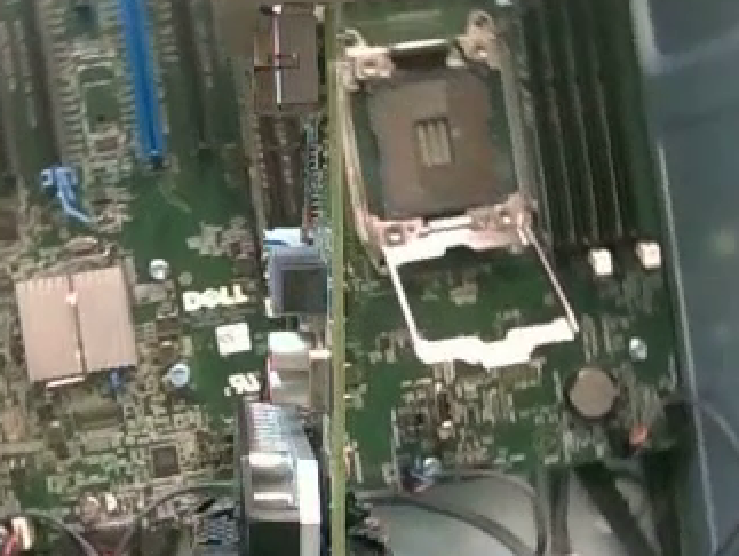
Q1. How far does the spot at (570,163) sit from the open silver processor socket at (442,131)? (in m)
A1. ~0.056 m.

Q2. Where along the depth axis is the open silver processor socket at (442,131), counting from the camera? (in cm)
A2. ~38.3 cm.

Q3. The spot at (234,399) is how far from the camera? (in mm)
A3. ~372 mm.

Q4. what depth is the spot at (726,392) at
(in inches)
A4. ~14.7 in.

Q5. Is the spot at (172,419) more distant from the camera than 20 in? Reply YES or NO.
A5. NO.

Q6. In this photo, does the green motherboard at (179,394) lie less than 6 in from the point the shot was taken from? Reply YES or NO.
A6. NO.

